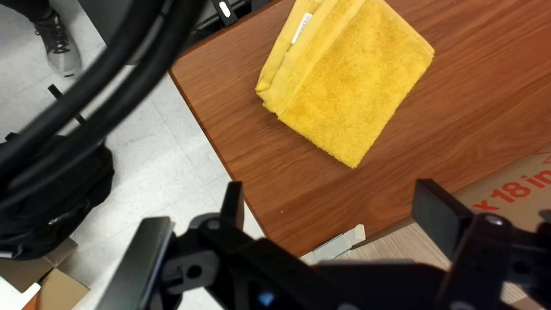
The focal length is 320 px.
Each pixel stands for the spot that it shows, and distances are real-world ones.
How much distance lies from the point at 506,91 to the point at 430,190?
380 mm

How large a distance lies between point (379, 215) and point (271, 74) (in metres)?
0.254

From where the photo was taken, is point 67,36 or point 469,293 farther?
point 67,36

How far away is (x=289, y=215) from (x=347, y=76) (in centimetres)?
20.3

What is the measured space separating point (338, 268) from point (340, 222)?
14.79 inches

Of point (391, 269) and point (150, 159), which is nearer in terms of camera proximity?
point (391, 269)

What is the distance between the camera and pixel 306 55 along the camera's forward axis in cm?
37.5

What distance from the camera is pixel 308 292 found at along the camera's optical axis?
7.4 cm

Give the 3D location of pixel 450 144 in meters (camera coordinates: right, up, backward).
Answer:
(0.240, 0.016, -0.434)

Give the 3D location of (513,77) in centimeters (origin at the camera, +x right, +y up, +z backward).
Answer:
(31.4, 10.3, -41.8)

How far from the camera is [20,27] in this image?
1.011 metres

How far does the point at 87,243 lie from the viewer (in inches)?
48.03

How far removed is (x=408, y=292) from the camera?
0.083 m

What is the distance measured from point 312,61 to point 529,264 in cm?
31.2

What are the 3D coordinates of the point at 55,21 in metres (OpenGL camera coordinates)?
(-0.681, 0.416, -0.976)

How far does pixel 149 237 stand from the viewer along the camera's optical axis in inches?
4.07

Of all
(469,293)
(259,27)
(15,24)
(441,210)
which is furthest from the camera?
(15,24)

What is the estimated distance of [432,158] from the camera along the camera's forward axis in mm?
438

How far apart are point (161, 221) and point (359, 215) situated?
0.383 meters

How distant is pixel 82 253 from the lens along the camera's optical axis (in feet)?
4.023

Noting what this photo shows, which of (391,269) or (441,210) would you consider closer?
(391,269)

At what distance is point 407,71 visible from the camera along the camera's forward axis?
1.276ft

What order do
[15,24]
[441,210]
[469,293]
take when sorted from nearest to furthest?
[469,293]
[441,210]
[15,24]
